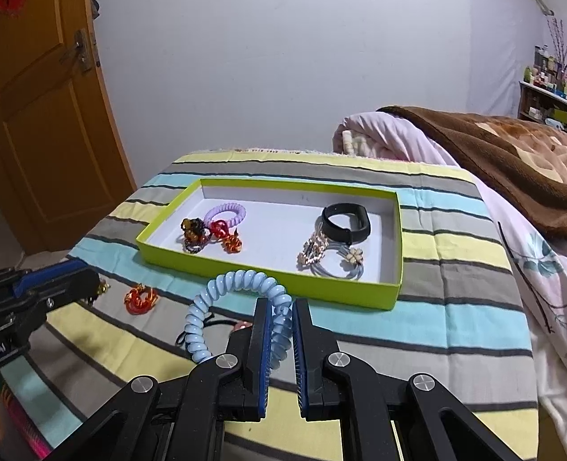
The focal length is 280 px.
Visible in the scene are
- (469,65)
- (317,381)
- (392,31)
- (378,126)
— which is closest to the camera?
(317,381)

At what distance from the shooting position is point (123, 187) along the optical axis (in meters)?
1.022

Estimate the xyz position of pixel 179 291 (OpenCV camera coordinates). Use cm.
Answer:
(-10.6, 6.1, 26.0)

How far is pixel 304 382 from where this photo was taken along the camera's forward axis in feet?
0.236

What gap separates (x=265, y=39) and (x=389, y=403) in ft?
4.497

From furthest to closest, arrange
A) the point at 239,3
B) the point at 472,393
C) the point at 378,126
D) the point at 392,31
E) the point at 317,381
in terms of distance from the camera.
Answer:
the point at 392,31 → the point at 239,3 → the point at 378,126 → the point at 472,393 → the point at 317,381

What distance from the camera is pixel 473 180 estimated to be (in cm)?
38.5

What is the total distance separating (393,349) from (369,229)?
13.5 cm

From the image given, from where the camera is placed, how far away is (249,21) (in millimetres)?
987

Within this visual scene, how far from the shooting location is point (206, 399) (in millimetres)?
60

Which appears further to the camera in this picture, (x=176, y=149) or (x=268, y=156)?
(x=176, y=149)

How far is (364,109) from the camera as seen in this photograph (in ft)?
4.411

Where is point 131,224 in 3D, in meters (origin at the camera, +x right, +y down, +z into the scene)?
(-0.226, -0.010, 0.365)

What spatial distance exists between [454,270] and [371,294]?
4.18 inches

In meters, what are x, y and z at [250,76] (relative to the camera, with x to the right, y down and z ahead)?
(-0.153, -0.735, 1.156)

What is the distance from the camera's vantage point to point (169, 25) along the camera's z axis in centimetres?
92.0

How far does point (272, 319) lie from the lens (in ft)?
0.372

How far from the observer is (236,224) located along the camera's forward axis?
33.6 cm

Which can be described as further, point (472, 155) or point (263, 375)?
point (472, 155)

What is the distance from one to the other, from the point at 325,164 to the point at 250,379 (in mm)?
423

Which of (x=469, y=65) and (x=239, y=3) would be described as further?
(x=469, y=65)

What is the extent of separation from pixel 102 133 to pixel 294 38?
95.2 cm

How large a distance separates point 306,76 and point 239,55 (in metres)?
0.342
